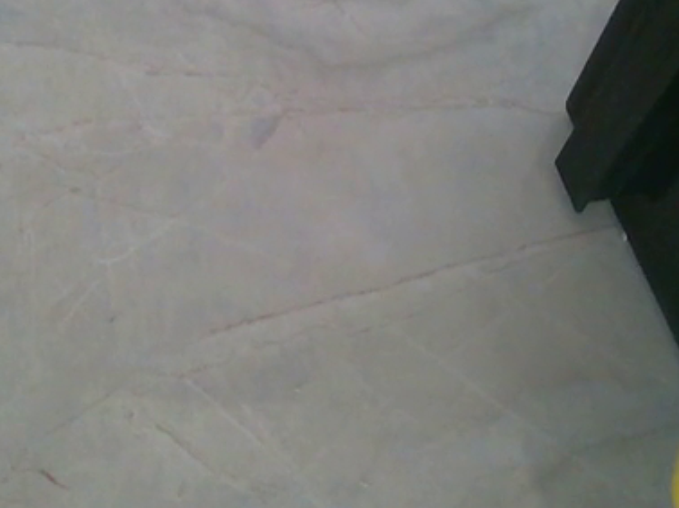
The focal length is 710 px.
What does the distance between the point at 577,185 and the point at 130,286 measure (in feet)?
0.340

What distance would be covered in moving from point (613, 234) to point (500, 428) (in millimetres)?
54

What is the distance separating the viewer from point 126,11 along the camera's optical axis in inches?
7.35

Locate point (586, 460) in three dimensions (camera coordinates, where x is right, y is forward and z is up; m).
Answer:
(0.048, 0.141, -0.040)

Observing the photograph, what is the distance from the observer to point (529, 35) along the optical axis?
19.1 cm

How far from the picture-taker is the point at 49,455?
0.444ft

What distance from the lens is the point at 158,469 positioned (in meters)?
0.135

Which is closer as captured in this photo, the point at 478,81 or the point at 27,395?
the point at 27,395

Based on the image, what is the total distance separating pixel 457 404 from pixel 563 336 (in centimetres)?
2.8

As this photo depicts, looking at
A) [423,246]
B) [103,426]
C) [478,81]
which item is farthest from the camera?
[478,81]

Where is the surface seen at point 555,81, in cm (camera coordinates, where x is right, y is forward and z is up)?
(5.7, 18.4, 4.5)

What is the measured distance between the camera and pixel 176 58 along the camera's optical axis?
7.11 inches

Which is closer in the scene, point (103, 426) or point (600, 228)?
point (103, 426)

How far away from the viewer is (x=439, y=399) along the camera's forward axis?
14.5cm

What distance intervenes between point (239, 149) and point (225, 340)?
0.157ft

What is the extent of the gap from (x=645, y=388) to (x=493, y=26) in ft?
0.335

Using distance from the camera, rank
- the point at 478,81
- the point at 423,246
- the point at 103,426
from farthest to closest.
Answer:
the point at 478,81, the point at 423,246, the point at 103,426

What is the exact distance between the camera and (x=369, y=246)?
15.9 centimetres

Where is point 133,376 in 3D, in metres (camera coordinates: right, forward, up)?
(-0.041, 0.143, -0.024)

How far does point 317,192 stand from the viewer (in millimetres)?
165

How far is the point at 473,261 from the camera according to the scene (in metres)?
0.159

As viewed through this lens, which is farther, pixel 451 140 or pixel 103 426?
pixel 451 140

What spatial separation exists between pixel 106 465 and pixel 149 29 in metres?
0.112
